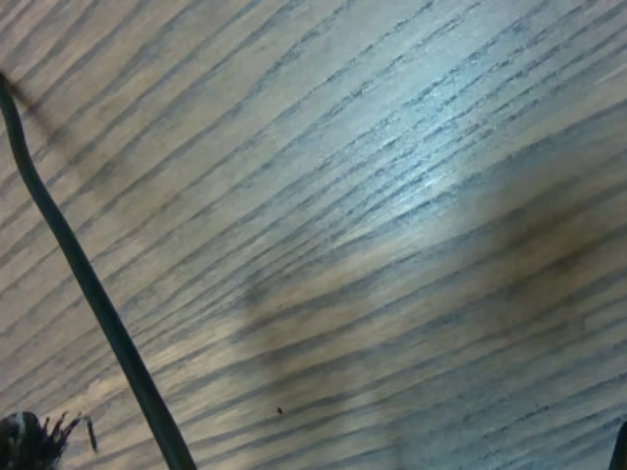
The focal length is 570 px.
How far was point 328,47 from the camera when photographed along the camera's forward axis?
0.487ft

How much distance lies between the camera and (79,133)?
6.89 inches

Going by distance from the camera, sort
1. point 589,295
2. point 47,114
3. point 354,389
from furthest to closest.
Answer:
1. point 47,114
2. point 354,389
3. point 589,295

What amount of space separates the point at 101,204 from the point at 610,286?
5.68 inches

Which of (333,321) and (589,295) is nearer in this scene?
(589,295)

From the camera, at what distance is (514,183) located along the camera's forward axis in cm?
13.8

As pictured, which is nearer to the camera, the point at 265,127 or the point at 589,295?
the point at 589,295

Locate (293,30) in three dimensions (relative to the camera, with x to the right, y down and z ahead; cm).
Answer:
(-0.5, -5.4, 15.1)

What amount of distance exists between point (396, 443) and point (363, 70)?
101 millimetres

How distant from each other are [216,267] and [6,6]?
0.105 m

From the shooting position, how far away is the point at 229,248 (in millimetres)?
163

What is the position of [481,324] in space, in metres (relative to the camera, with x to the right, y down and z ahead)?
(0.043, 0.023, 0.144)

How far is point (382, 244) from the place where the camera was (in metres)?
0.149

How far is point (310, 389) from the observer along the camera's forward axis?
16.0cm

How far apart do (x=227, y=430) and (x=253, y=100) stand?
0.318 feet

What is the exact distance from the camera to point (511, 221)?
0.139 m

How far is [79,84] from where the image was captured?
173mm

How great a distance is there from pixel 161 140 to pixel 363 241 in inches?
2.61

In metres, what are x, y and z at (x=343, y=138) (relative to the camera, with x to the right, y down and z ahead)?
(0.008, -0.026, 0.150)

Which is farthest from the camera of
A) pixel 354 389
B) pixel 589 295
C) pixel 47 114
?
pixel 47 114

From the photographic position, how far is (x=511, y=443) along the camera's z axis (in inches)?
5.68

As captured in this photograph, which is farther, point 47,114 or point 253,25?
point 47,114

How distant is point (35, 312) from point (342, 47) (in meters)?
0.129
